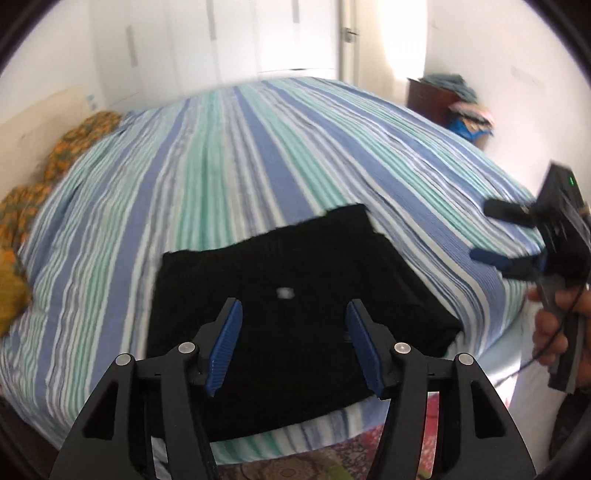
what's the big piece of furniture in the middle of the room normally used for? sleeping on
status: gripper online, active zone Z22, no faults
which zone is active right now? Z22
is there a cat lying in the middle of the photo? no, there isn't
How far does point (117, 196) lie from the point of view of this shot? around 51.4 centimetres
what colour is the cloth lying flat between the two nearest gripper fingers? black
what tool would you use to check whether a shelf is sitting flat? a spirit level
